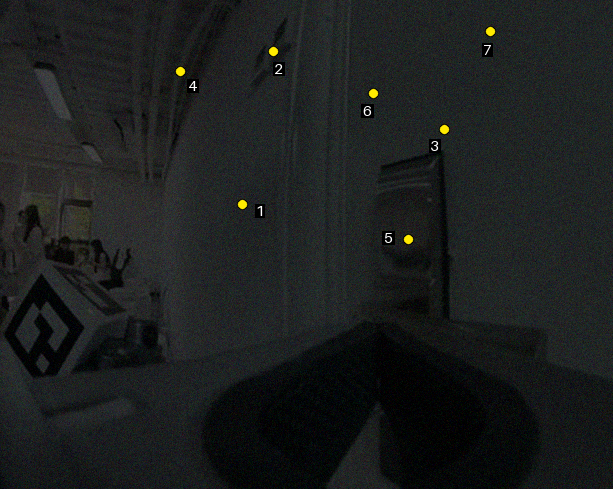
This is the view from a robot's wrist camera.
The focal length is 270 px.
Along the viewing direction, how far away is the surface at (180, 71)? 168 cm
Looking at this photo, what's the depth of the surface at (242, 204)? 58 cm
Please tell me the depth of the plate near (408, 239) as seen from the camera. 20 cm
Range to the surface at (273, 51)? 47 cm
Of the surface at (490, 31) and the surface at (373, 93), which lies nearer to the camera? the surface at (490, 31)
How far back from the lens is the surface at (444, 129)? 17 cm
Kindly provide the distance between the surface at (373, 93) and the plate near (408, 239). 15 cm
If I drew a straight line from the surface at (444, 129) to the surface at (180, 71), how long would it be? 210 cm
